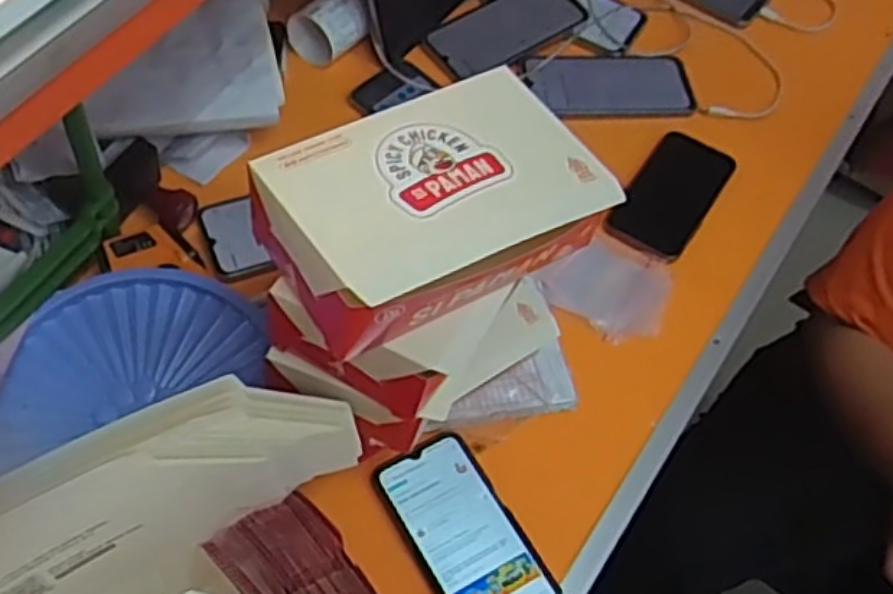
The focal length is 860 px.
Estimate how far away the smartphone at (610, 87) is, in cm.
88.9
